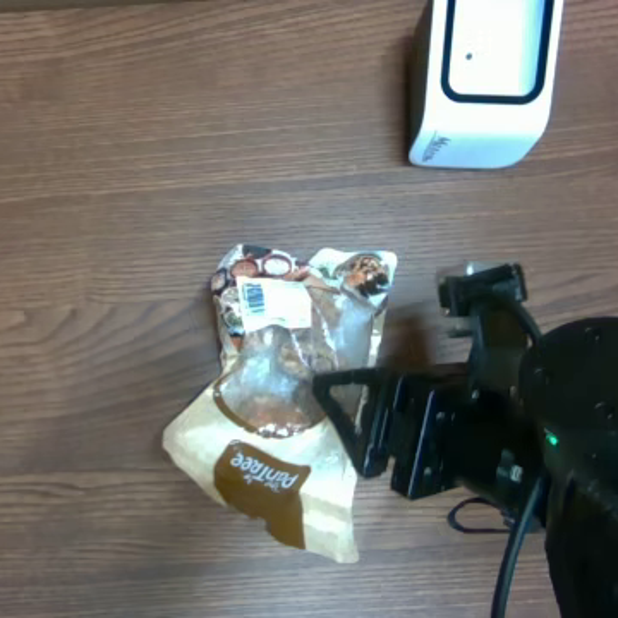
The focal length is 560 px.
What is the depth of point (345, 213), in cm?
44.0
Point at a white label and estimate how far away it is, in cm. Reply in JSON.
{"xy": [275, 302], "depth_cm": 39.2}
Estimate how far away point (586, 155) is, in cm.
44.8
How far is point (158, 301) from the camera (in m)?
0.429
